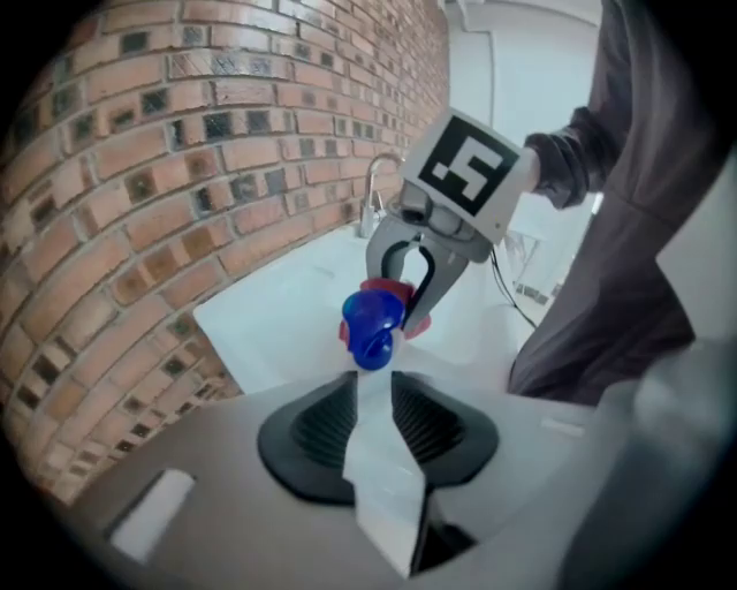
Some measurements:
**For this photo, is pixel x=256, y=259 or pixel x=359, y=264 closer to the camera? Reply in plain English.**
Between pixel x=256, y=259 and pixel x=359, y=264, the one closer to the camera is pixel x=256, y=259.

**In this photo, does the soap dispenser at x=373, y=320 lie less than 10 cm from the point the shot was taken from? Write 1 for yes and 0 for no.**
0

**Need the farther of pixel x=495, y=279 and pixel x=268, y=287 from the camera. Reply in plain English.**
Looking at pixel x=495, y=279 and pixel x=268, y=287, the one further back is pixel x=495, y=279.

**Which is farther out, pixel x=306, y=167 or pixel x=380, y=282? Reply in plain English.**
In this photo, of pixel x=306, y=167 and pixel x=380, y=282, the more distant one is pixel x=306, y=167.

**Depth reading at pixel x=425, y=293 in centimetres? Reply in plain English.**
Relative to the camera, pixel x=425, y=293 sits at a depth of 16.4 cm.

